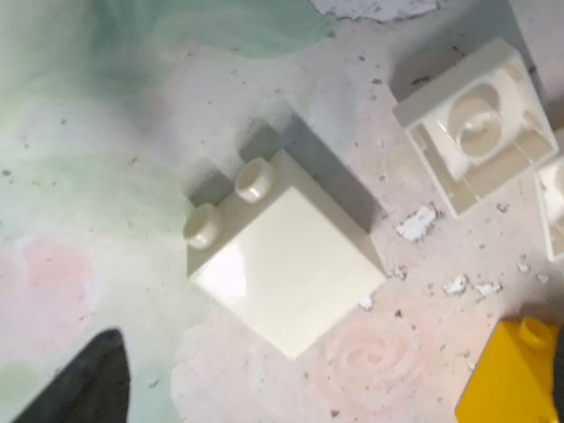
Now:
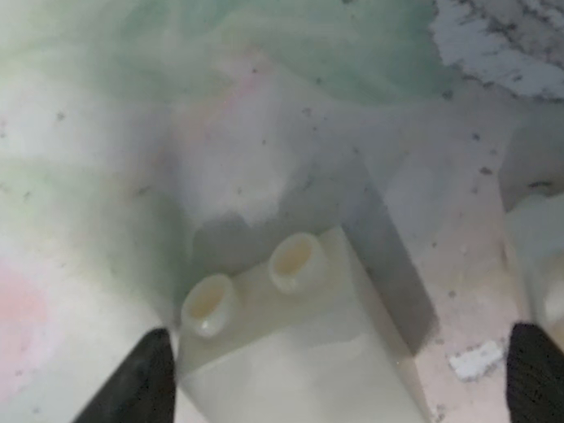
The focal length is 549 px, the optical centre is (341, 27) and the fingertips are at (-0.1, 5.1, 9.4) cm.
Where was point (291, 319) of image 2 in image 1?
[257, 216]
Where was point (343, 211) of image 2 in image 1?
[282, 136]
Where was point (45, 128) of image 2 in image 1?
[54, 133]
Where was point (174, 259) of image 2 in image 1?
[171, 204]
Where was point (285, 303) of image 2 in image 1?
[251, 210]
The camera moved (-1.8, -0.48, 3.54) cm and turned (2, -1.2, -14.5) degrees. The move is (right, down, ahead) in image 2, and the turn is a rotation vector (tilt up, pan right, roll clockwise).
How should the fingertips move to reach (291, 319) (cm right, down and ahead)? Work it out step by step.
Match in image 1: (257, 216)
Lens distortion: small
Without the rotation = (257, 216) rotated by (-2, 1.2, 14.5) degrees = (220, 211)
Disparity in y = 211 - 319 = -108 px
Pixels from centre = 211 - 27 = 184 px
Depth = (focal length · move down - pixels from centre · move ahead) / disparity = (549 · (-0.48) - 184 · 3.54) / (-108) = (-263.52 - 651.36) / (-108) = -914.88 / (-108) = 8.5 cm
Right of the camera ≈ -0.8 cm
Down from the camera ≈ 4.2 cm
Offset = (right, down, depth) - fingertips = (-0.8, 4.2, 8.5) - (-0.1, 5.1, 9.4) = (-0.7, -0.9, -0.9) cm
If I closed now, would that point be between the fingertips? maybe
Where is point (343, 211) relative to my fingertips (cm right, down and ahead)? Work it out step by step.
Match in image 1: (282, 136)
Lens distortion: small
Without the rotation = (282, 136) rotated by (-2, 1.2, 14.5) degrees = (265, 139)
Disparity in x = 265 - 343 = -78 px
Pixels from centre = 265 - 341 = -76 px
Depth = (focal length · move right - pixels from centre · move ahead) / disparity = (549 · (-1.8) - (-76) · 3.54) / (-78) = (-988.2 - (-269.04)) / (-78) = -719.16 / (-78) = 9.2 cm
Right of the camera ≈ 0.0 cm
Down from the camera ≈ 2.9 cm
Offset = (right, down, depth) - fingertips = (0.0, 2.9, 9.2) - (-0.1, 5.1, 9.4) = (0.1, -2.2, -0.2) cm
If I closed now, would that point be between the fingertips? no
